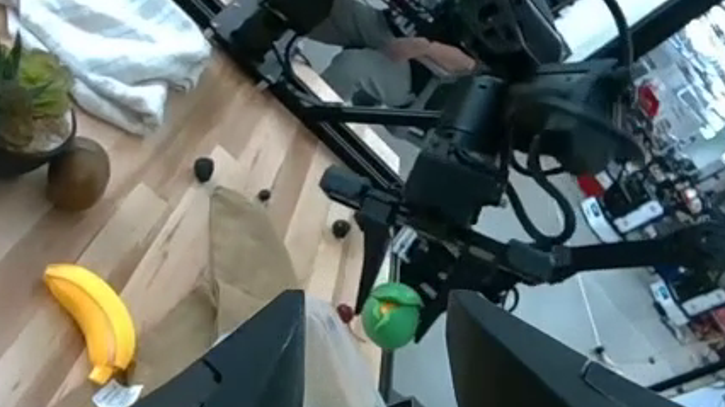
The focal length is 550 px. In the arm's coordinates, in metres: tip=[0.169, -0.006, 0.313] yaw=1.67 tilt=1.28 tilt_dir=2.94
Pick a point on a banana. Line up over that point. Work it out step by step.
Banana: pixel (84, 293)
Spot straight below the gripper: below the image
Error right in the image ≈ 0.021 m
Error up in the image ≈ 0.201 m
Image right, in the arm's axes = (cos(yaw), sin(yaw)) = (cos(1.67), sin(1.67)) = (-0.099, 0.995)
Image up, in the arm's axes = (-sin(yaw), cos(yaw)) = (-0.995, -0.099)
Move = error right · image right + error up · image up = 0.021 · (-0.099, 0.995) + 0.201 · (-0.995, -0.099) = (-0.202, 0.001) m
New position = tip + move = (0.169, -0.006) + (-0.202, 0.001) = (-0.033, -0.005) m
Distance to move = √((-0.202)² + 0.001²) = 0.202 m
Lined up before the move (within 0.02 m)? 0.202 ≥ 0.02, so no
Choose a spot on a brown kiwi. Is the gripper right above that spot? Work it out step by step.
Brown kiwi: pixel (80, 166)
Spot straight below the gripper: below the image
Error right in the image ≈ -0.027 m
Error up in the image ≈ 0.296 m
Image right, in the arm's axes = (cos(yaw), sin(yaw)) = (cos(1.67), sin(1.67)) = (-0.099, 0.995)
Image up, in the arm's axes = (-sin(yaw), cos(yaw)) = (-0.995, -0.099)
Move = error right · image right + error up · image up = -0.027 · (-0.099, 0.995) + 0.296 · (-0.995, -0.099) = (-0.292, -0.056) m
New position = tip + move = (0.169, -0.006) + (-0.292, -0.056) = (-0.123, -0.062) m
Distance to move = √((-0.292)² + (-0.056)²) = 0.297 m
Lined up (within 0.02 m)? 0.297 ≥ 0.02, so no
